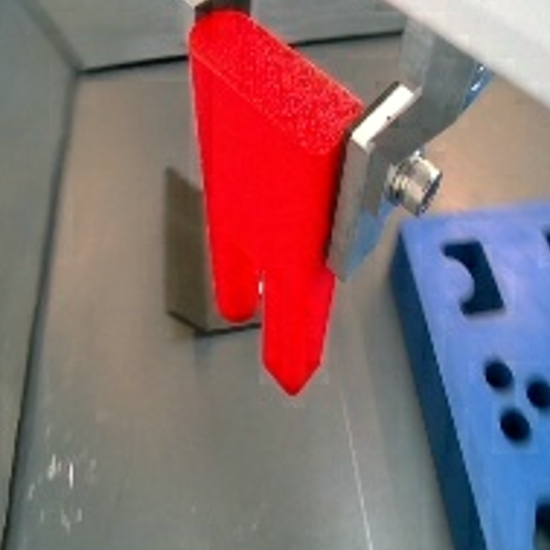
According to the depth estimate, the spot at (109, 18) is 0.526 metres from the camera.
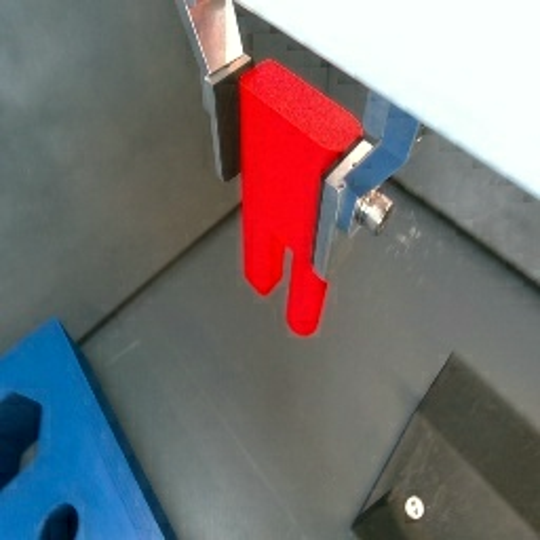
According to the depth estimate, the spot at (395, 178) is 0.342 metres from the camera.
